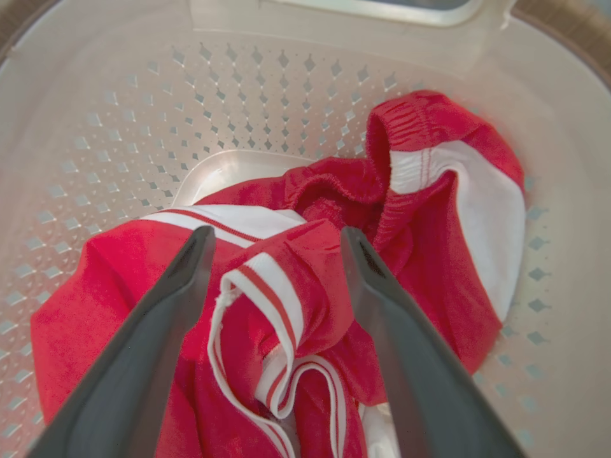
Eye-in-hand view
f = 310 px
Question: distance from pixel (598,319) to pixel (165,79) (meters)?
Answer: 0.202 m

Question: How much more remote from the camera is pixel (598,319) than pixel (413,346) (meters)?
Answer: I'd say 0.046 m.

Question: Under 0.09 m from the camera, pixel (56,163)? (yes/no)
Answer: No.

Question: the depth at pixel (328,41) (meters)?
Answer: Approximately 0.128 m.

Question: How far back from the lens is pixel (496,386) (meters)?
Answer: Maybe 0.155 m.

